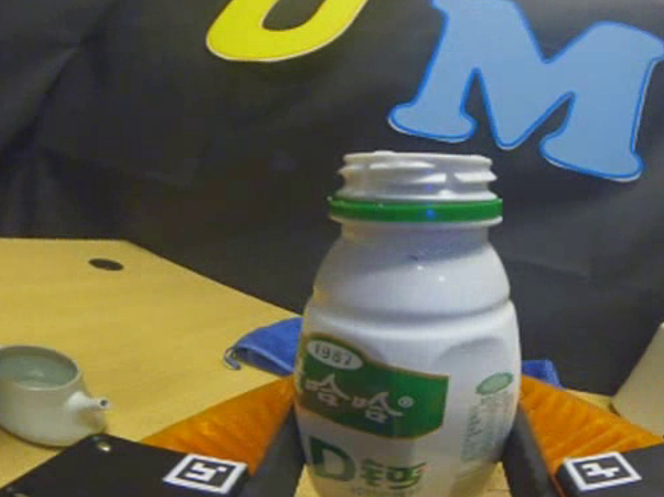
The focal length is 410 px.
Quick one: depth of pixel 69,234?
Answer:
Around 0.64 m
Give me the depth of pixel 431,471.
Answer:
Around 0.09 m
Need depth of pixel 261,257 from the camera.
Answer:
Around 0.63 m
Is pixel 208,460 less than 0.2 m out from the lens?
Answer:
Yes
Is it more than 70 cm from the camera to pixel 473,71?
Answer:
No
